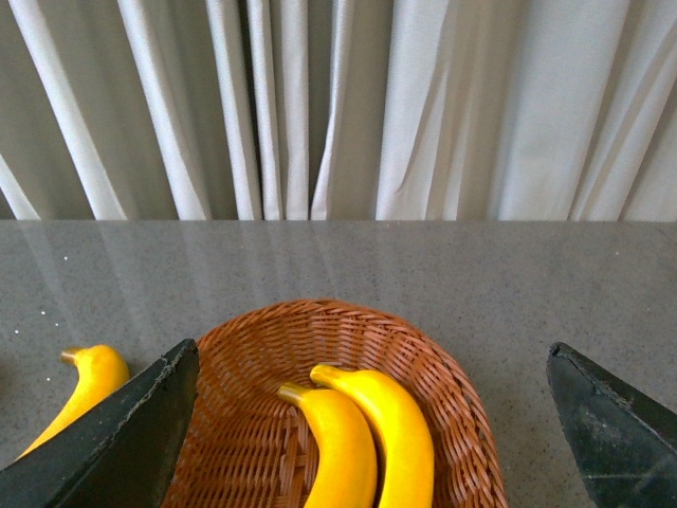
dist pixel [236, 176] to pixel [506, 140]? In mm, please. 392 millimeters
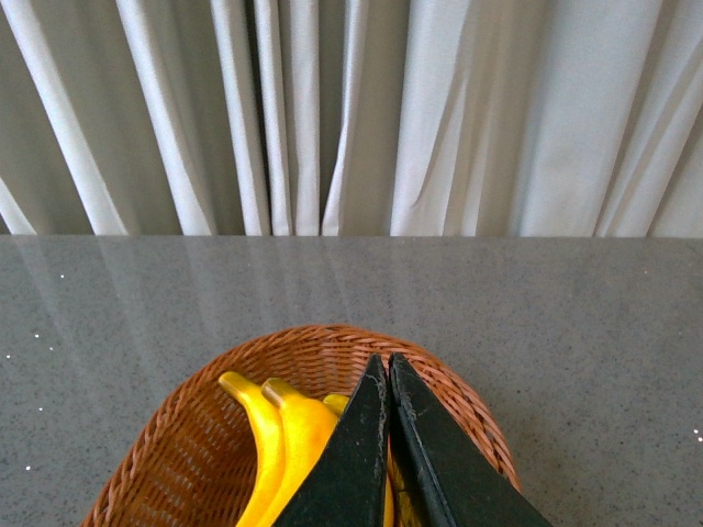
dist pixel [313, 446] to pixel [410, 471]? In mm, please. 196 millimeters
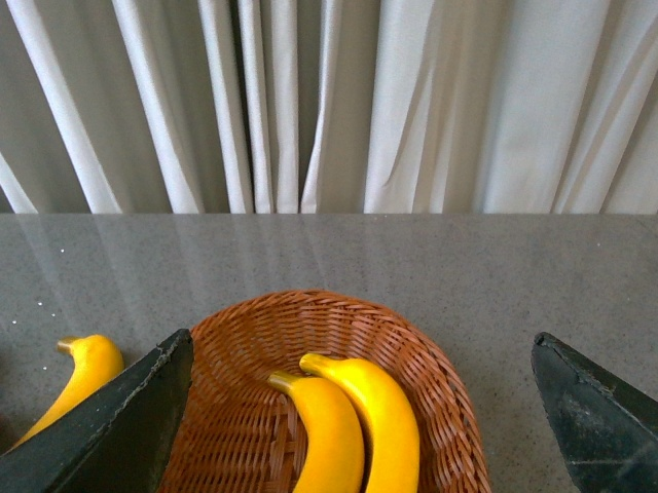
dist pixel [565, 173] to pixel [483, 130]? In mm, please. 137 millimeters
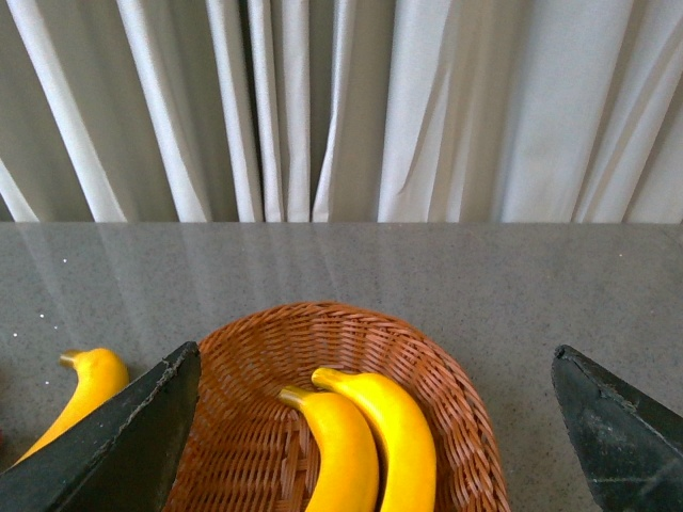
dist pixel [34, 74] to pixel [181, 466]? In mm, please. 572 millimeters
